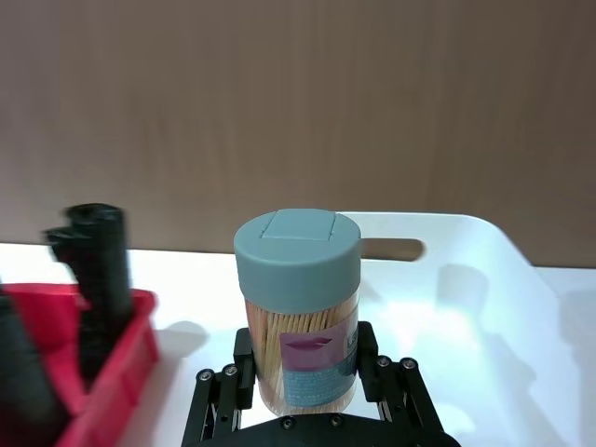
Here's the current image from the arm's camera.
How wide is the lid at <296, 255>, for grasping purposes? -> 4.2 centimetres.
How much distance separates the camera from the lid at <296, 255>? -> 11.7 centimetres.
